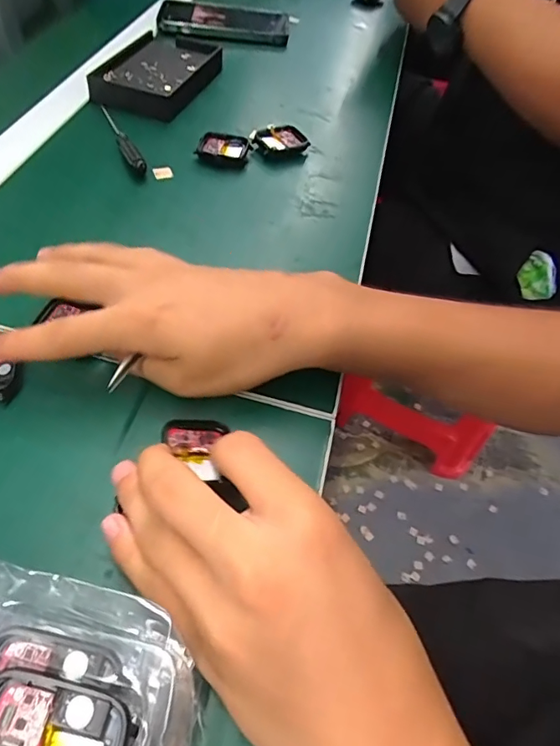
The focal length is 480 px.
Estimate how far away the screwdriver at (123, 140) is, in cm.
43.4
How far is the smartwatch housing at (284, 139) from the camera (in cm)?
44.4
